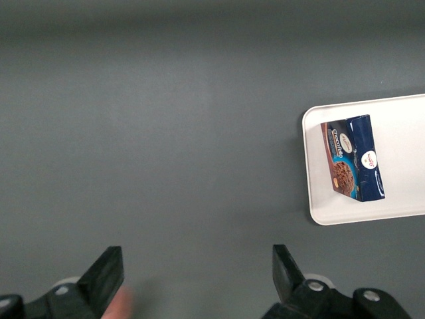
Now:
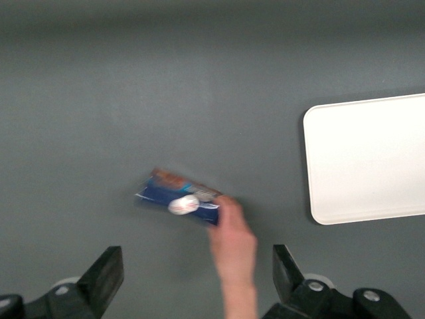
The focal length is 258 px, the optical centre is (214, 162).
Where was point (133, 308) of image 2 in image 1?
hidden
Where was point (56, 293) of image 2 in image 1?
on the gripper
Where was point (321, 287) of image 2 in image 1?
on the gripper
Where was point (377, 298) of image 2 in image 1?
on the gripper
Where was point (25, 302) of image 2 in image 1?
on the gripper
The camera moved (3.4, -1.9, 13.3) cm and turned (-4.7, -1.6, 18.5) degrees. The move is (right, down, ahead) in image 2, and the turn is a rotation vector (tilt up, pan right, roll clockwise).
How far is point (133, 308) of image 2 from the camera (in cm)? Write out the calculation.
Match in image 1: hidden, so can't triangulate
Estimated depth ≈ 58.9 cm
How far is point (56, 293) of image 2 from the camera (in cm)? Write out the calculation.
Match in image 1: it moves with the camera, so can't triangulate
Estimated depth ≈ 10.1 cm
